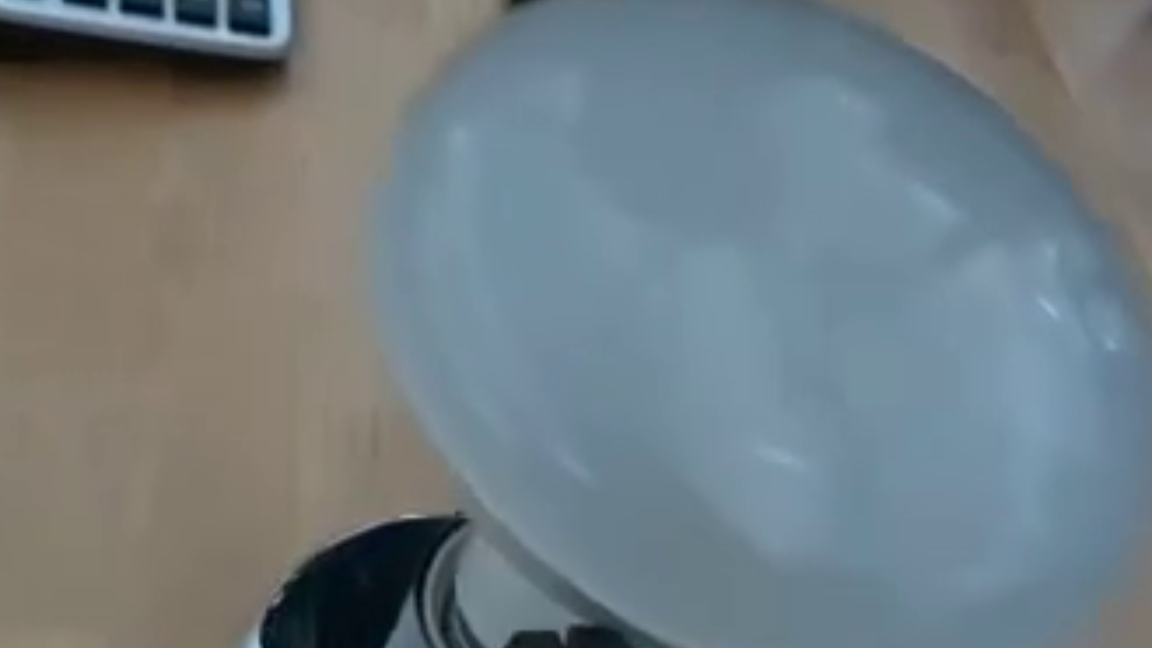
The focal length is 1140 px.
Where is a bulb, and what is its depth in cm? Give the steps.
Pixel: (772, 324)
Edge pixels: (439, 85), (1104, 593)
Span in the image = √((1104 - 439)² + (593 - 85)²) = 837 px
True span ≈ 8.7 cm
Depth = focal length · true span / span in the image = 1140 · 8.7 / 837 = 11.8 cm
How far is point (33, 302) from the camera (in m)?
0.309
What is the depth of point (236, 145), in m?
0.353
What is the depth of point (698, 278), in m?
0.115
